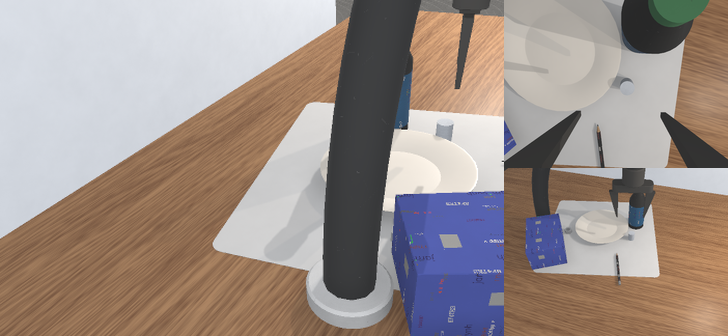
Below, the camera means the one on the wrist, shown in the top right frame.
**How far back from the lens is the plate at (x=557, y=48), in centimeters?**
Approximately 25.1 cm.

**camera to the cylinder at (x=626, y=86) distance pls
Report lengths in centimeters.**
Approximately 23.3 cm.

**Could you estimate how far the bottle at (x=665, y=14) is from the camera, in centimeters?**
Approximately 7.6 cm.

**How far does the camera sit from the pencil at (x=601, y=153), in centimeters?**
Approximately 28.8 cm.

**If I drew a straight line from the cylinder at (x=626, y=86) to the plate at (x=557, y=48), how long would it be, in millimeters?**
Approximately 136 mm.

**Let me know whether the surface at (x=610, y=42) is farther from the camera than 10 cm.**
Yes.

